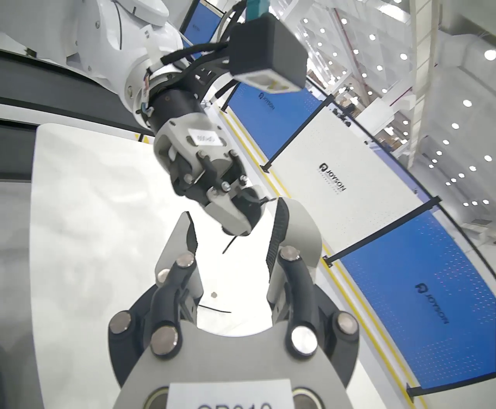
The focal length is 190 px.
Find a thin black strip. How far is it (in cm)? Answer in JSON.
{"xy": [426, 206], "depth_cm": 132.9}
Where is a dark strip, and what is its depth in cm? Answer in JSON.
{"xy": [443, 210], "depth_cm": 125.6}
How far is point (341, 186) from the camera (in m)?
1.591
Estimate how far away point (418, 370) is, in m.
1.503
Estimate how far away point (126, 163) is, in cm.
39.9
